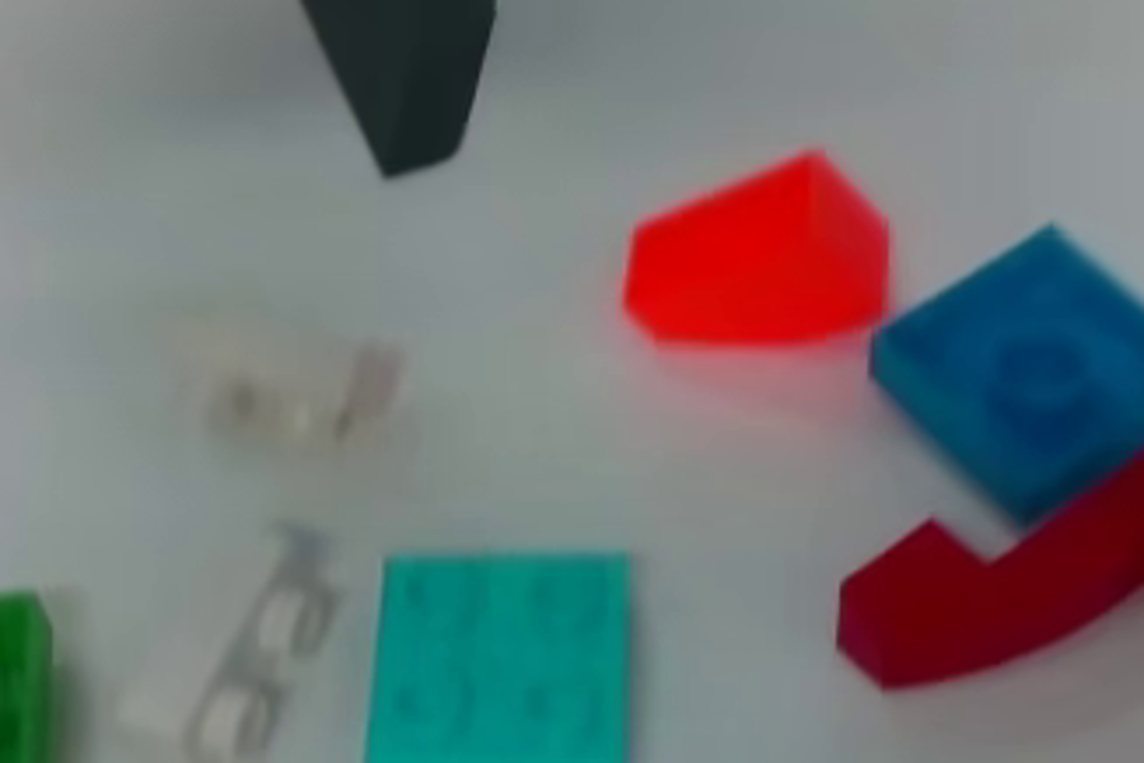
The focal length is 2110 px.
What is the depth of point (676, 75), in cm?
33.4
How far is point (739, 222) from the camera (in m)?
0.292
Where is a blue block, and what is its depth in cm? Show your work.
Position in the image: (1037, 372)
Edge pixels: (934, 442), (1138, 306)
Size in the image = √((1138 − 934)² + (442 − 306)²) = 245 px
Physical size ≈ 3.3 cm
Depth = focal length × physical size / size in the image = 2110 × 3.3 / 245 = 28.4 cm
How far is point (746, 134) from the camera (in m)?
0.325
